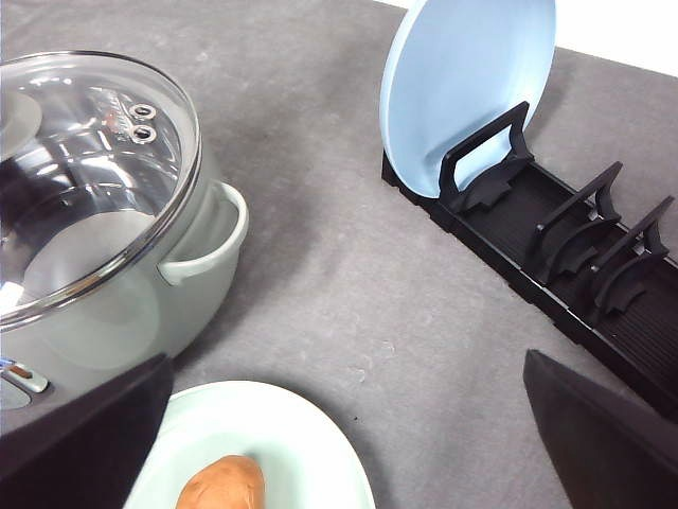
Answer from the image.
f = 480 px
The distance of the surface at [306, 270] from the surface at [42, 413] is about 22.7 centimeters.
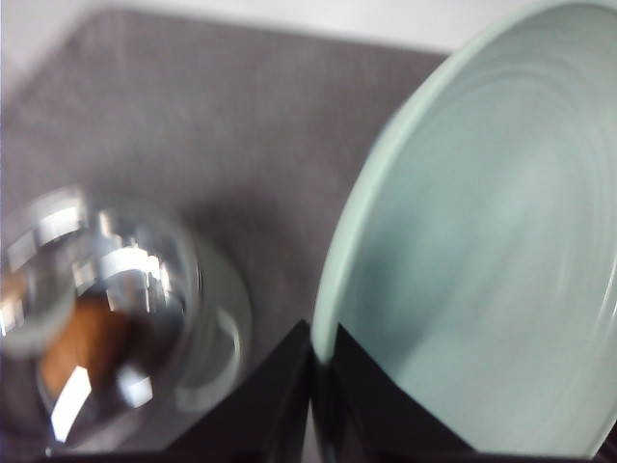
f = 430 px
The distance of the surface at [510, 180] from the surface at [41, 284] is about 31.6 centimeters.
